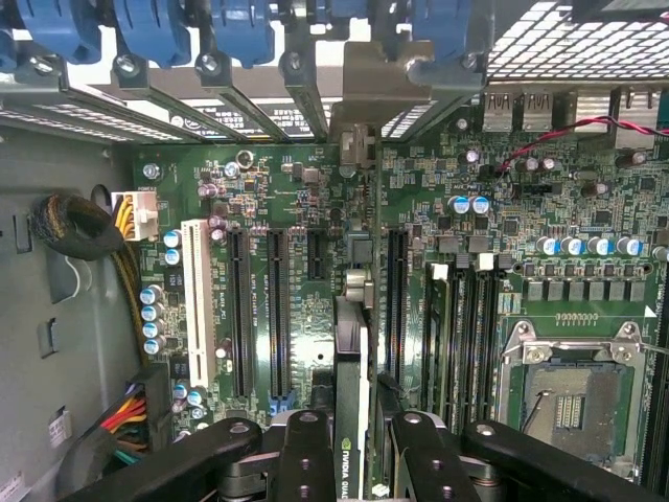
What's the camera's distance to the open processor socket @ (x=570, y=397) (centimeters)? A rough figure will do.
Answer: Estimated at 22 centimeters.
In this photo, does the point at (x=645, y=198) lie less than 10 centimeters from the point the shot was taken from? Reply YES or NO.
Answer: NO
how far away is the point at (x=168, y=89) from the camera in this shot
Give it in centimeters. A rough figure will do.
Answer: Depth: 11 centimeters.
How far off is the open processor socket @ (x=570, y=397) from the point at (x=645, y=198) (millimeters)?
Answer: I'd say 111 millimeters.
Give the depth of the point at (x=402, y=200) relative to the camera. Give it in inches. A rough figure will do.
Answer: 8 inches, roughly.
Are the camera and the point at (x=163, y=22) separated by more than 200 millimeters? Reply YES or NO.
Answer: NO
